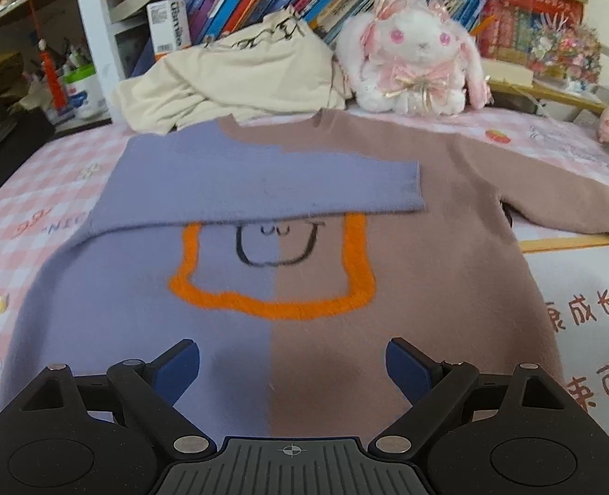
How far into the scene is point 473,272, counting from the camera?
22.2 centimetres
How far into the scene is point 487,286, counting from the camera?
21.2 centimetres
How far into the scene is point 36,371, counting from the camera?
17.2 centimetres
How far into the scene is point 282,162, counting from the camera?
32.7 centimetres
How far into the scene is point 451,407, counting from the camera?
7.0 centimetres
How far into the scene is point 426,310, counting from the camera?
20.1 centimetres
